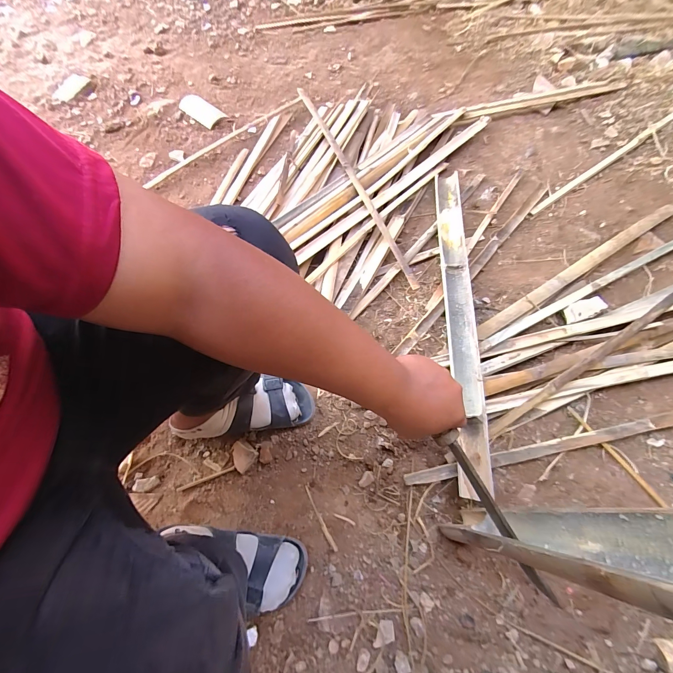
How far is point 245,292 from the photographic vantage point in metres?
0.23

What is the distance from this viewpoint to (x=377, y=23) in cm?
137.5

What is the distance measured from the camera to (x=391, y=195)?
0.86 meters

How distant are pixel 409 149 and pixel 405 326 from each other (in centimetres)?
55.6

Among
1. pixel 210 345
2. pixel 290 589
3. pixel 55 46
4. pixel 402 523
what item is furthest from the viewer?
pixel 55 46

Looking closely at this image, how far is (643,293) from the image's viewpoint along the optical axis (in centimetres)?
76.3

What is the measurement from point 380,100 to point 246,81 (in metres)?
0.52

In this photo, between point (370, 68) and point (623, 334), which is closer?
point (623, 334)

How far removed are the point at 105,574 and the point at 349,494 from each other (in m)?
0.43

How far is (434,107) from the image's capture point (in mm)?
1070

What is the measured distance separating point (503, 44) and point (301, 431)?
1.57 metres

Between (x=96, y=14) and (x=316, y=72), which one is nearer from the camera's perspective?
(x=316, y=72)

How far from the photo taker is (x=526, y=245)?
811mm

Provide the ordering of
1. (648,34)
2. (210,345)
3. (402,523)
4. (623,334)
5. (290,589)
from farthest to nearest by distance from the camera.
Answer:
(648,34), (623,334), (402,523), (290,589), (210,345)

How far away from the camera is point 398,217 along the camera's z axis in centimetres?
84.5

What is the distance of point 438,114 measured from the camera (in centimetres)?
103.2

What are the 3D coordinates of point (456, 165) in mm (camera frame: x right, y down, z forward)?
(354, -504, 934)

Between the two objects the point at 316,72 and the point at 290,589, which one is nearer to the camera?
the point at 290,589

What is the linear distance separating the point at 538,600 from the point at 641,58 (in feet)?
5.25

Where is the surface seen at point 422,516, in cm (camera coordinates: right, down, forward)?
(15.6, 32.4, 57.1)

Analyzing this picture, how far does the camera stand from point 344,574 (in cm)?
53.2

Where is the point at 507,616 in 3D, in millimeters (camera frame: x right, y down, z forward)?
(275, 450, 510)

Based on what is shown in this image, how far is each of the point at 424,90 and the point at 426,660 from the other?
1532mm
